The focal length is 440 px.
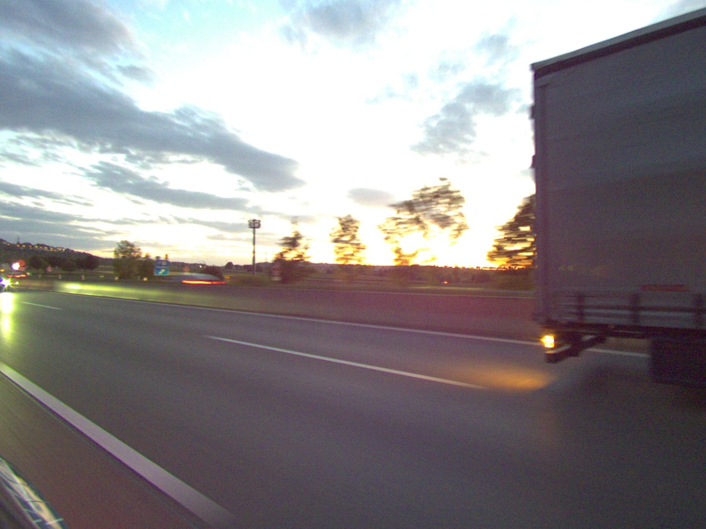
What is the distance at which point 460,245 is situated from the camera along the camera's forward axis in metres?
35.9

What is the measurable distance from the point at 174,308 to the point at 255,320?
6574 mm

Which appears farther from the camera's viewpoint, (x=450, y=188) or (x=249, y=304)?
(x=450, y=188)

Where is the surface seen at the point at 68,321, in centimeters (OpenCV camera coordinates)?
(-884, 172, 1409)

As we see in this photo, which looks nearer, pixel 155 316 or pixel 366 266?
pixel 155 316

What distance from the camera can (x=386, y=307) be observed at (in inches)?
470

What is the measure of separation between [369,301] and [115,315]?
945 cm

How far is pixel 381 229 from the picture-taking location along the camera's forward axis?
39.7m

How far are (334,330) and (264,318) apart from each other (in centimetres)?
410

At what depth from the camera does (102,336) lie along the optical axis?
10.7 metres

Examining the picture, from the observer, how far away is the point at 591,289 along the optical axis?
4.93m

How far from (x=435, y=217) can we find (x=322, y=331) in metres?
27.4

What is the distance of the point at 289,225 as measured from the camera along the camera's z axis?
51.1 m

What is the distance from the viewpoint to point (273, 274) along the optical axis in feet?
173

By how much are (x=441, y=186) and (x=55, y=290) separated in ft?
102

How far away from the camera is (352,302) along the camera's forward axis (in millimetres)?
12849

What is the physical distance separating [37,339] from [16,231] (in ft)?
167

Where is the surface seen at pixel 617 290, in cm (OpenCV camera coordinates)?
(290, 28, 474)

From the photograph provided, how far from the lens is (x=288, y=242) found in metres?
50.6

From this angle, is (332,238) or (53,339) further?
(332,238)

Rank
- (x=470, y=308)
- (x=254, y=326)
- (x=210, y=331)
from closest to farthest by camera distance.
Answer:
(x=470, y=308) < (x=210, y=331) < (x=254, y=326)

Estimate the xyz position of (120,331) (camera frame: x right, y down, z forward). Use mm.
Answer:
(-5990, 1675, 11629)

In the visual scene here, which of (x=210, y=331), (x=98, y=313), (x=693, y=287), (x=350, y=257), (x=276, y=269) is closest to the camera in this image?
(x=693, y=287)
